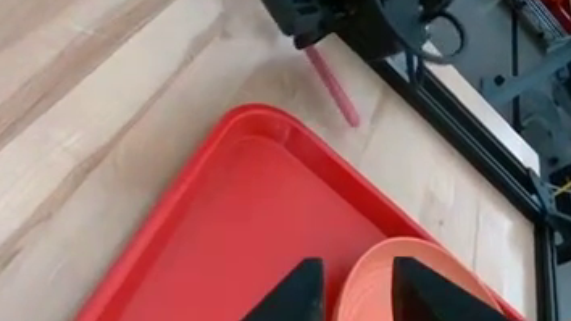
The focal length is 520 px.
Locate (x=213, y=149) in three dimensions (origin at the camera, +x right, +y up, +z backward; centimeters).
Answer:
(-5.2, 0.8, -38.4)

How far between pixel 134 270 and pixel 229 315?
0.077 meters

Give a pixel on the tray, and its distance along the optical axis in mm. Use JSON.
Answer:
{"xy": [191, 297], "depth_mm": 336}

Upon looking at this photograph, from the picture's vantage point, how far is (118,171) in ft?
1.161

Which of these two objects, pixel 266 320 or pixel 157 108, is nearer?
pixel 266 320

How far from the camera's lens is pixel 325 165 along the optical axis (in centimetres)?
46.6

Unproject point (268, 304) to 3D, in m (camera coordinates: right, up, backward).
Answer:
(-0.003, -0.023, -0.082)

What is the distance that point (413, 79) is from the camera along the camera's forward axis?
0.649m

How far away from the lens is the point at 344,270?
43.4cm

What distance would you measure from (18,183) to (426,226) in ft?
1.271

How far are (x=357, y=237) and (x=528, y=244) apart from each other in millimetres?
329

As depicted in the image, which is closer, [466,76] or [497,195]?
[497,195]

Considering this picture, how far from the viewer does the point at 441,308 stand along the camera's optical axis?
3.05 inches

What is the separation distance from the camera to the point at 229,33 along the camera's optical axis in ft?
1.645

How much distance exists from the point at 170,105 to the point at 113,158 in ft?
0.240

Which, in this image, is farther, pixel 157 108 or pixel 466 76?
pixel 466 76

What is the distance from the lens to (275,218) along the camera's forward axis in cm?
41.5

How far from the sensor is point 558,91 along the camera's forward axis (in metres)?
3.119
